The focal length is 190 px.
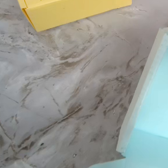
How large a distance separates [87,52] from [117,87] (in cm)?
6.6

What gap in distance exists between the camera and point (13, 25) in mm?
326

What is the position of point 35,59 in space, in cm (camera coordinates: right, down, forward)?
(-5.8, -3.0, 30.0)

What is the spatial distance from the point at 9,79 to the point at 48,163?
0.112m

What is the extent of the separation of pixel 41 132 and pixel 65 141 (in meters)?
0.029

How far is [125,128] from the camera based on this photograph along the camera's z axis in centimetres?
15.7

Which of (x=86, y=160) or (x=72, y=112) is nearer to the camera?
(x=86, y=160)

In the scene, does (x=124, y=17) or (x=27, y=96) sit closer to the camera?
(x=27, y=96)

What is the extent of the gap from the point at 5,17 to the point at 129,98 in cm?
20.8

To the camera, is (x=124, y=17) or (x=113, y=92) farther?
(x=124, y=17)

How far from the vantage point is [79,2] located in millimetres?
288

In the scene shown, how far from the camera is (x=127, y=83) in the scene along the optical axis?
266 mm

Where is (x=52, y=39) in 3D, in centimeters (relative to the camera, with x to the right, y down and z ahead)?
(-4.0, -5.9, 30.9)

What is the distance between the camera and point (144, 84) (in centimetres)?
13.9

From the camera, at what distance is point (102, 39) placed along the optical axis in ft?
0.978

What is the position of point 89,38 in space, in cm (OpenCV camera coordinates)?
(1.1, -6.2, 30.1)

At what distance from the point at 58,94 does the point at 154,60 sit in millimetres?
166

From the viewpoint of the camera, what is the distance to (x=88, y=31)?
0.307 meters

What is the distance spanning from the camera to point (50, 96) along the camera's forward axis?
0.277m

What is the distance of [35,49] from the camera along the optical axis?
1.006 feet

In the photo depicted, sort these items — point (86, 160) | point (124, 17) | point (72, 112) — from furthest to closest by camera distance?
point (124, 17)
point (72, 112)
point (86, 160)

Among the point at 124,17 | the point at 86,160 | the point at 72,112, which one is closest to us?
the point at 86,160

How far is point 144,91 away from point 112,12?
8.12 inches
